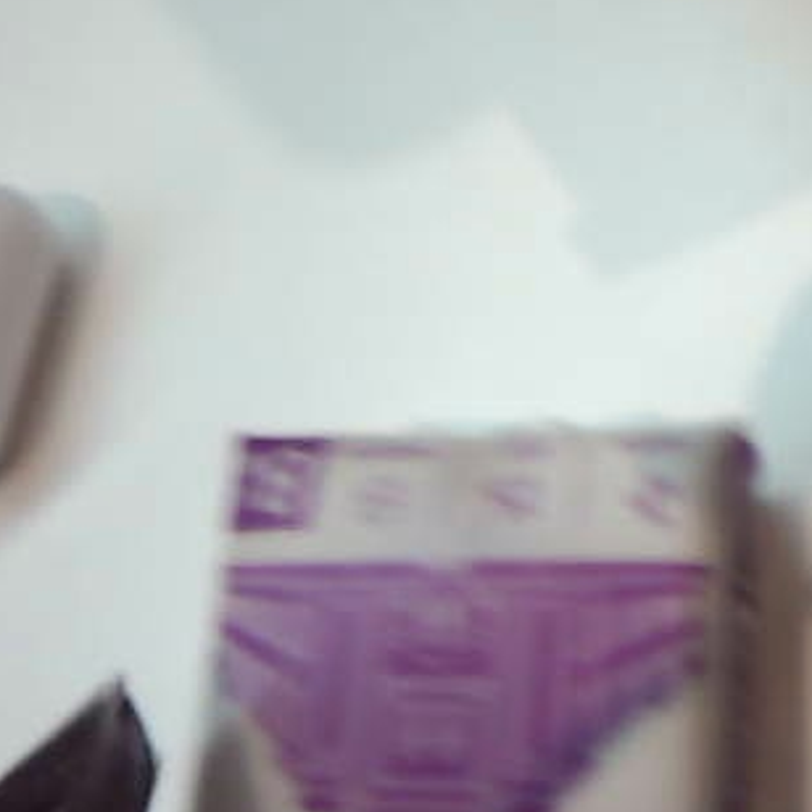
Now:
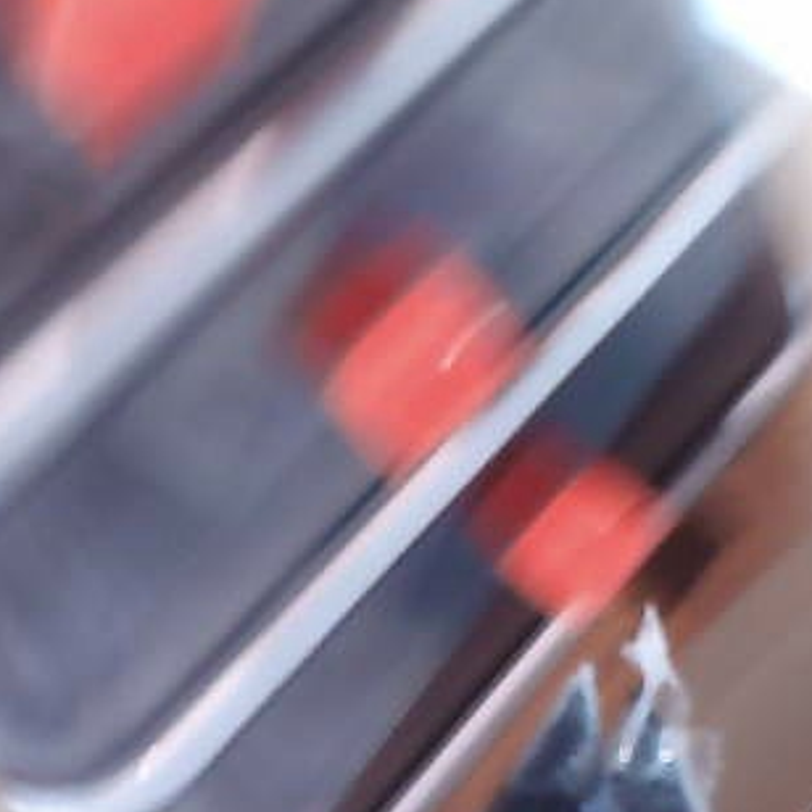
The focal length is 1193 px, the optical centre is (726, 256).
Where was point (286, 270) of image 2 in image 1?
out of view
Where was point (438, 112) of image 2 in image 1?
out of view
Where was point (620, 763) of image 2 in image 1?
on the gripper
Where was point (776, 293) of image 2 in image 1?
out of view
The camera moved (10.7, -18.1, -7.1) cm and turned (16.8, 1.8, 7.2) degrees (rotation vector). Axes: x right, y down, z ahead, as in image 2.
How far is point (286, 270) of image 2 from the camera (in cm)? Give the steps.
Same point in image 1: out of view, so can't triangulate
Depth by eye ≈ 13.3 cm
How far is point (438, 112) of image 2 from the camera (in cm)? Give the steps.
Same point in image 1: out of view, so can't triangulate
Depth by eye ≈ 13.2 cm
